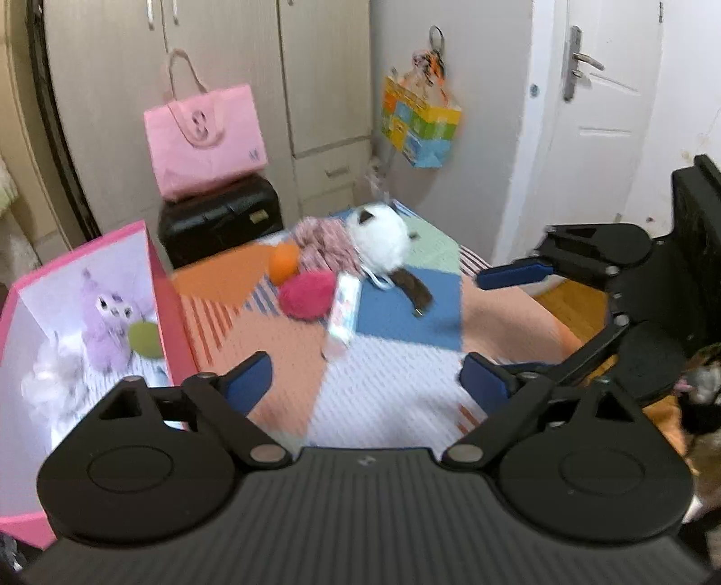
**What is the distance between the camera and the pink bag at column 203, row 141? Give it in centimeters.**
The depth is 76.0 cm.

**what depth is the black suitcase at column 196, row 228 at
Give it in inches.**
30.9 in.

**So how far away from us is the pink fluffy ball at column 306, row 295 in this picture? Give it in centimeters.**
Depth: 32.8 cm.

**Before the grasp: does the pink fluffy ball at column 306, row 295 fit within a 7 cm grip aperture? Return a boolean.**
true

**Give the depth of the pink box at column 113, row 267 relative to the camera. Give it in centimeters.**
About 30.1 cm from the camera.

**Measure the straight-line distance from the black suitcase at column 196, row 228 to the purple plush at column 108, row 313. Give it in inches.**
They're about 21.8 in apart.

